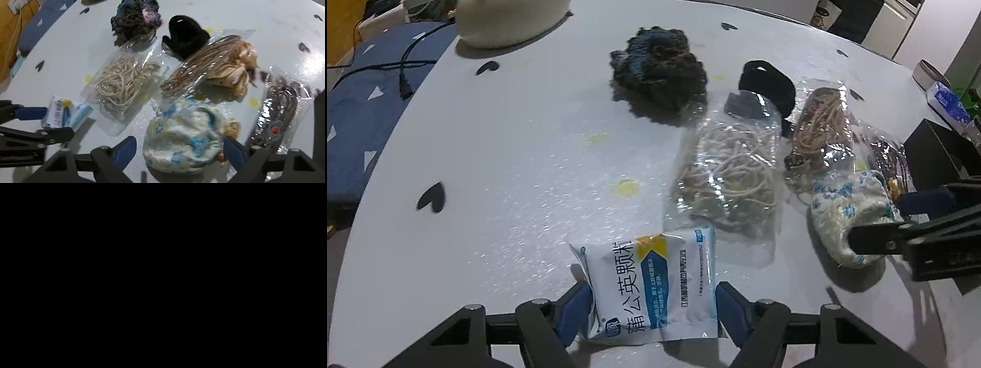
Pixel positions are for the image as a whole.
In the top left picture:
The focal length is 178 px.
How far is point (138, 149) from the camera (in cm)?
20.2
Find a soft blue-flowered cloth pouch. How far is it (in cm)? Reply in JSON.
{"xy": [182, 144], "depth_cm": 14.6}
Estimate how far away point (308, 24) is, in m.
0.307
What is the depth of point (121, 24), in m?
0.256
